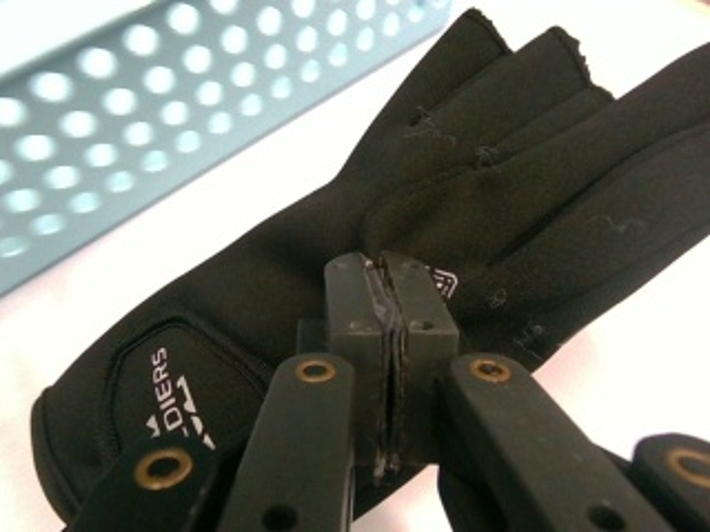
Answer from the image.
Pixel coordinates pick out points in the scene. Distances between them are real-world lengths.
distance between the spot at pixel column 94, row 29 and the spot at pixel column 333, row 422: 136 mm
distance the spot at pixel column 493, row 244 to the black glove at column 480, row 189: 17 mm
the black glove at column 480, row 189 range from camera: 145 mm
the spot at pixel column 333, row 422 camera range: 60 mm
